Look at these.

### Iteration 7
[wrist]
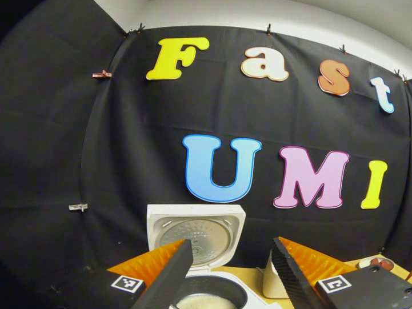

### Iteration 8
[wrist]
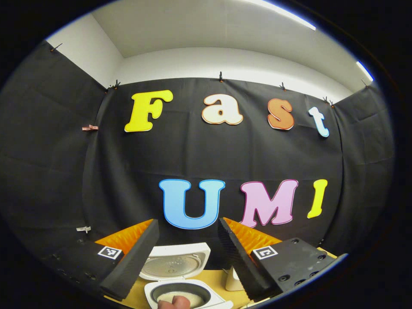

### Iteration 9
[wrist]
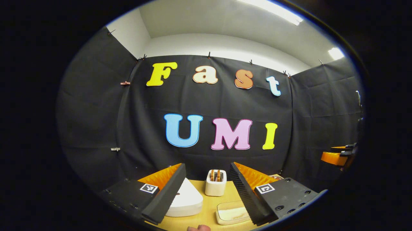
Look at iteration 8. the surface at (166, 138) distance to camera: 72 cm
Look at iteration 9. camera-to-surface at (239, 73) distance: 92 cm
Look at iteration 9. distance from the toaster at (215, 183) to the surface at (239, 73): 108 cm
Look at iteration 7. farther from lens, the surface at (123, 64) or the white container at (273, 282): the surface at (123, 64)
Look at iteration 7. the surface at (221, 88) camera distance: 78 cm
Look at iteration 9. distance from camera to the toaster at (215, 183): 48 cm
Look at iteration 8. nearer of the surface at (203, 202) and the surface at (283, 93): the surface at (203, 202)
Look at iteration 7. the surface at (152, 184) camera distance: 78 cm
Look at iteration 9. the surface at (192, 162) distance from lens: 81 cm
